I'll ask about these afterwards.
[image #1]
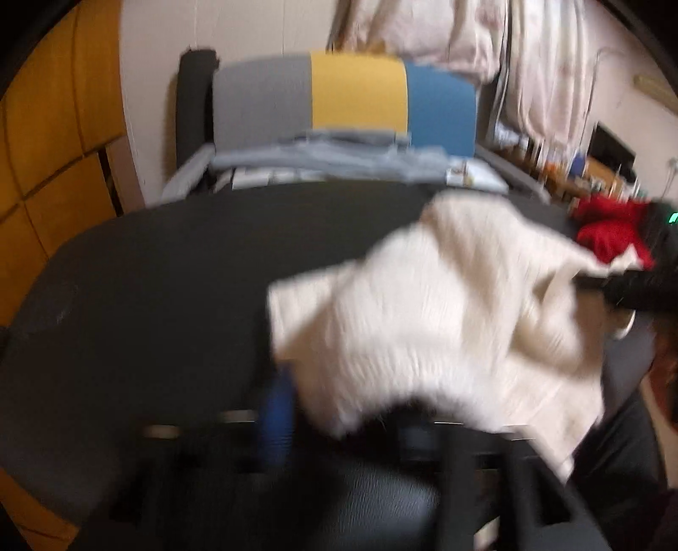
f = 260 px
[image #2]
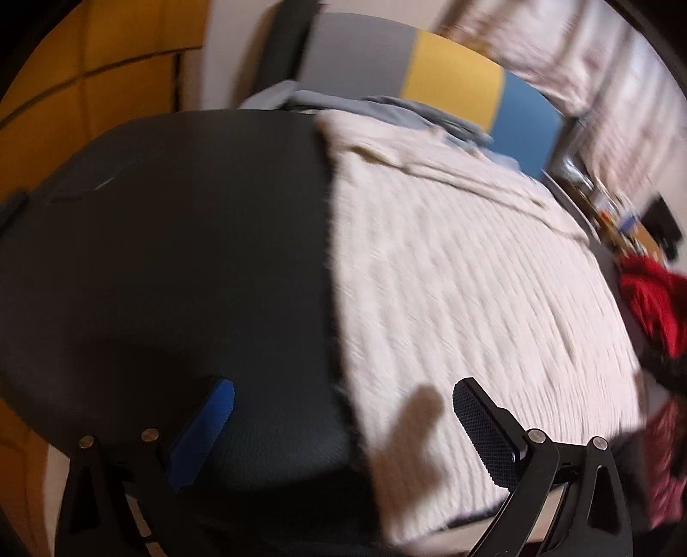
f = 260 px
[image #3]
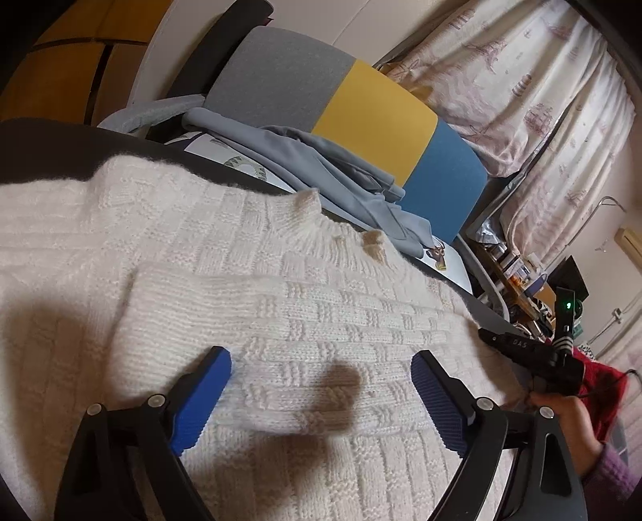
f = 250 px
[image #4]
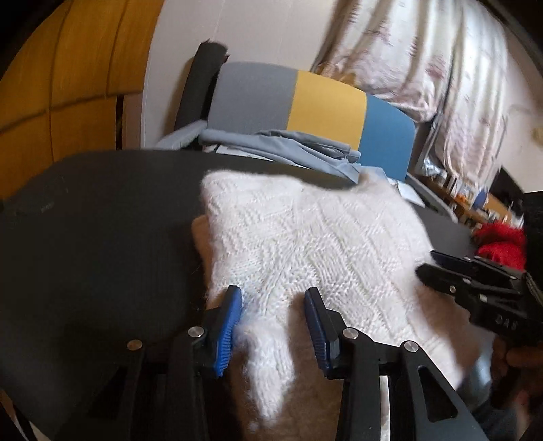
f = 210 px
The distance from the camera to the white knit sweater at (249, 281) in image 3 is 6 inches.
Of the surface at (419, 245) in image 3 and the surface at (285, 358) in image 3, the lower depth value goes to the surface at (285, 358) in image 3.
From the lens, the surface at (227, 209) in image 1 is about 15 inches away.
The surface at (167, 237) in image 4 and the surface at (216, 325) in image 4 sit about 7 inches from each other.
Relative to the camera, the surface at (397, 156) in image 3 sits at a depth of 30 inches.
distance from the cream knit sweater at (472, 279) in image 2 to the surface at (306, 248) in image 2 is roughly 5 inches
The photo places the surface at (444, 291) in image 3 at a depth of 12 inches.
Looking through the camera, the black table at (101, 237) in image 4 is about 8 inches away.
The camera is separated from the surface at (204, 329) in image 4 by 3 inches.
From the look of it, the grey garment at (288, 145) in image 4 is 32 inches from the camera.
